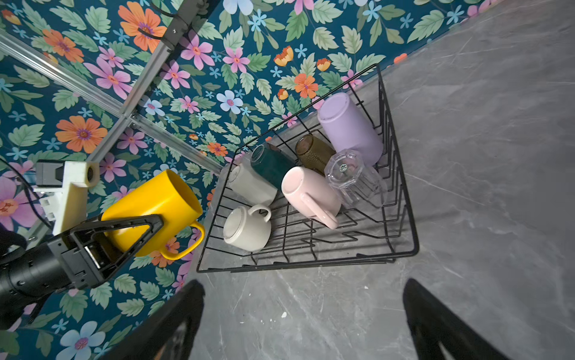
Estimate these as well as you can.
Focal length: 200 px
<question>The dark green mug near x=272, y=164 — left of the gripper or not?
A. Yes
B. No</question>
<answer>A</answer>
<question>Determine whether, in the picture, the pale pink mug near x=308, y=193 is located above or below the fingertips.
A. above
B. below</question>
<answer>A</answer>
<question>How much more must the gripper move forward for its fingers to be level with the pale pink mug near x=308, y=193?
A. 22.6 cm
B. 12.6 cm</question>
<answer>A</answer>
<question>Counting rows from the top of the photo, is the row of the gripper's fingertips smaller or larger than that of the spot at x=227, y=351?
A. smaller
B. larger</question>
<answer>A</answer>
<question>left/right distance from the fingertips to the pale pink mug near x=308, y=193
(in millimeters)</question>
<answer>16 mm to the right</answer>
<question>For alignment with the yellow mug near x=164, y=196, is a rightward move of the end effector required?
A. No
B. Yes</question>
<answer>A</answer>
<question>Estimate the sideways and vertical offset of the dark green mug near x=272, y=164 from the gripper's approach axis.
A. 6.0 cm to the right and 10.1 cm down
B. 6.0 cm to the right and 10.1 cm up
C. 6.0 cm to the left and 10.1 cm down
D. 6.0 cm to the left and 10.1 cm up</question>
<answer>C</answer>
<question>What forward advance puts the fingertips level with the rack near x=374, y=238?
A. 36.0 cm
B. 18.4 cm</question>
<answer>B</answer>
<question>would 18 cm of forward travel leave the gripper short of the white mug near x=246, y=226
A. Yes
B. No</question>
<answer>A</answer>
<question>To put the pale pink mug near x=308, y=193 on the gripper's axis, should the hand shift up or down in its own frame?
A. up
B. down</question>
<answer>B</answer>
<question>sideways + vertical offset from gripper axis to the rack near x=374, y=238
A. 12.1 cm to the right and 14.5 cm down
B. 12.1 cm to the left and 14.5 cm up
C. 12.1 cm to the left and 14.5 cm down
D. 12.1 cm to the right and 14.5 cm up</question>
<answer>A</answer>
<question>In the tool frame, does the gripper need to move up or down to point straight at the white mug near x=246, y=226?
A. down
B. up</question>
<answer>A</answer>
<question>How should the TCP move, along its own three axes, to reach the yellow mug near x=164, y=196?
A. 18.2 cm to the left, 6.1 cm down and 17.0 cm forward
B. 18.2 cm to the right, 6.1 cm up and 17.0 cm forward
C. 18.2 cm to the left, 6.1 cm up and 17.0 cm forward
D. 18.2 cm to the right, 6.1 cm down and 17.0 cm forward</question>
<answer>A</answer>
